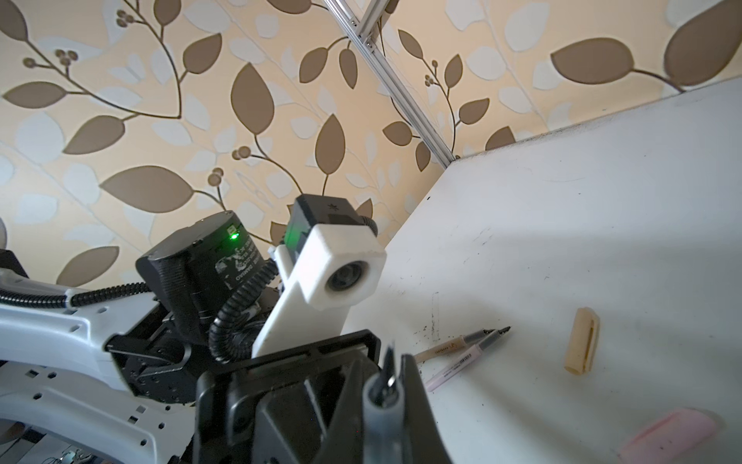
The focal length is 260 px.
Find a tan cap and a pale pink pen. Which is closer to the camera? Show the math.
Tan cap: pixel (582, 342), depth ≈ 23.3 cm
Pale pink pen: pixel (462, 363), depth ≈ 30.3 cm
Comparison: 23.3 < 30.3
Answer: tan cap
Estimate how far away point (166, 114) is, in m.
0.567
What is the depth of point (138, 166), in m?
0.551
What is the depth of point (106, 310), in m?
0.218
